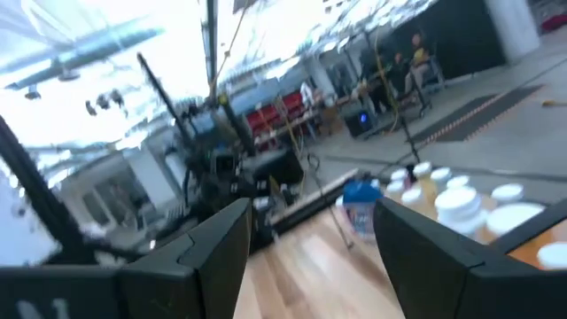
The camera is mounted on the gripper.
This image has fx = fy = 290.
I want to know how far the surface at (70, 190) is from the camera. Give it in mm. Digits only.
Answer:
3482
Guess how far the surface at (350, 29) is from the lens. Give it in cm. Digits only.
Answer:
421.5
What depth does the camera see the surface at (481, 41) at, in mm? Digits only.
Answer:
4311
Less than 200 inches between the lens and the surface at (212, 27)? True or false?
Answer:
true
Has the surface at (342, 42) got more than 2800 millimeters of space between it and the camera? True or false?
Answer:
true
